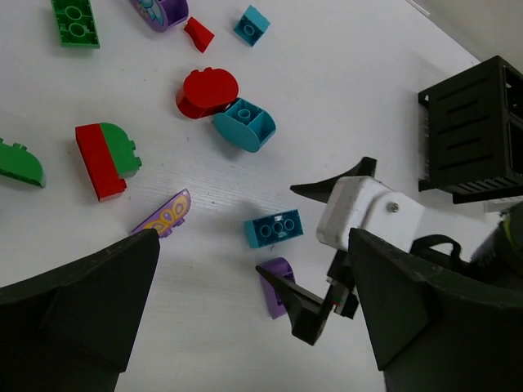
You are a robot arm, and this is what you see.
> If the photo is cropped starting at the lower edge, would the small purple plastic brick at <167, 216> be removed before the green brick at <73, 14>?
Yes.
> Printed on a clear overhead transparency and flipped over, which side of the green brick at <73, 14> would the small purple plastic brick at <167, 216> show up on, left or right?
Left.
> To reach the green brick at <73, 14> starting at the small purple plastic brick at <167, 216>, which would be the wrong way to move in the image, left or right?
Right.
> If someone blew on the red lego at <108, 184> from the side facing the middle of the photo, which way would it drift in the image, right or left?
Left.
> If the photo were mistakenly rotated 180 degrees and then flipped left-to-right, which side of centre would the red lego at <108, 184> be on, left or right?
Left.
